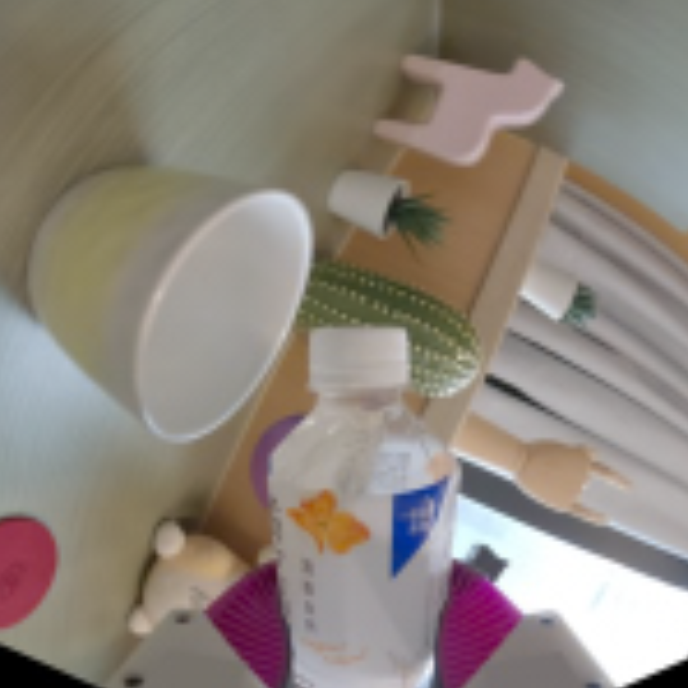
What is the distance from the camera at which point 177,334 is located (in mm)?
169

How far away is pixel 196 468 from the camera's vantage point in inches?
13.03

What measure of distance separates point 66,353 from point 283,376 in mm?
307

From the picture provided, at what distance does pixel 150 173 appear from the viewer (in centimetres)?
11.7

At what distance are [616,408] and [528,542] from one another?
0.499m

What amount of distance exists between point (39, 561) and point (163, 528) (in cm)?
15.0

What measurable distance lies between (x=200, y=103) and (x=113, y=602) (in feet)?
1.188

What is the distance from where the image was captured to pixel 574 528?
0.770m

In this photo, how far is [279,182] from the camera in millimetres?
268

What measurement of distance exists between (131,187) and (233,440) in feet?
1.045

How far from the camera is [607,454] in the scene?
64.4 cm

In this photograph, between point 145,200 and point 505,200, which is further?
point 505,200

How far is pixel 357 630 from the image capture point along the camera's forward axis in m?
0.086

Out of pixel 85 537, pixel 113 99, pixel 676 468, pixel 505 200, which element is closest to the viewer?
pixel 113 99

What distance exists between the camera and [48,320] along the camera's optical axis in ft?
0.379

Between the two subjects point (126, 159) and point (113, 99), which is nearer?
point (113, 99)

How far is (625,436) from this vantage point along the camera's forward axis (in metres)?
0.619

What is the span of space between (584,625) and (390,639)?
126.9cm

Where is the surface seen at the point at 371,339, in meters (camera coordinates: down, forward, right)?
(-0.001, 0.103, 0.007)

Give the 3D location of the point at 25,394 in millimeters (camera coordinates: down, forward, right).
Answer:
(16, 134, -140)

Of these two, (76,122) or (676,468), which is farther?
(676,468)

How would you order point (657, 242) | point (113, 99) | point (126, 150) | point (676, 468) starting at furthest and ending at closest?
point (657, 242)
point (676, 468)
point (126, 150)
point (113, 99)

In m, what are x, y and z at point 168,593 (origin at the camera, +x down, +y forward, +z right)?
(0.211, 0.279, -0.158)
